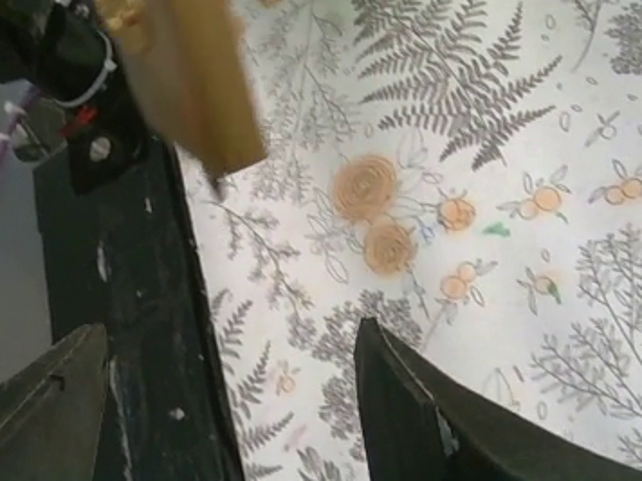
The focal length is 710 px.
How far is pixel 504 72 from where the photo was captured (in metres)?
0.387

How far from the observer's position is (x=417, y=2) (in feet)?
1.405

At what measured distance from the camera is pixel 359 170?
1.340ft

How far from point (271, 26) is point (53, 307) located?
0.818 ft

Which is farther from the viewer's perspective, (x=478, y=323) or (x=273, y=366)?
(x=273, y=366)

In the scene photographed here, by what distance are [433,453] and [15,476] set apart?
5.3 cm

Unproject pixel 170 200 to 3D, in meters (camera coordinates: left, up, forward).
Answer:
(0.102, 0.027, 0.472)

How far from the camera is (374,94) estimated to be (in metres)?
0.421

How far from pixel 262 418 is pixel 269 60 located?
0.766 ft

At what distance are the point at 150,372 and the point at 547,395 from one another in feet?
0.757

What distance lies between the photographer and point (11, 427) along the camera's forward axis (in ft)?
0.281

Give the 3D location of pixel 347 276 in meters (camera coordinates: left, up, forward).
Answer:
(-0.013, -0.020, 0.389)

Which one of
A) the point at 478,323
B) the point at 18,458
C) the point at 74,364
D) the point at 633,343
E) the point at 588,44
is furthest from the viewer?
the point at 588,44

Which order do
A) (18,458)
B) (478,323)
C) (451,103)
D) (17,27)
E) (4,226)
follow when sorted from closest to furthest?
(18,458)
(478,323)
(451,103)
(17,27)
(4,226)

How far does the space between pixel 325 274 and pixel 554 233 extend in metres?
0.119

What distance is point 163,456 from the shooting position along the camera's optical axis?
0.405 metres

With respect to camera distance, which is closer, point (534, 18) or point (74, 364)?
point (74, 364)

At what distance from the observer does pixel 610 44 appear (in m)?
0.365

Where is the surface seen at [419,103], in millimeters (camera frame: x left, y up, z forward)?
(-54, 76, 405)

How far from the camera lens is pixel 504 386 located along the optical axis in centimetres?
33.2

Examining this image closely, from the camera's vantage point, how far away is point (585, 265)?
1.096 ft

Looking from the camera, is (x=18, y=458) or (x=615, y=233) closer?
(x=18, y=458)

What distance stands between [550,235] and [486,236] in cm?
3.0
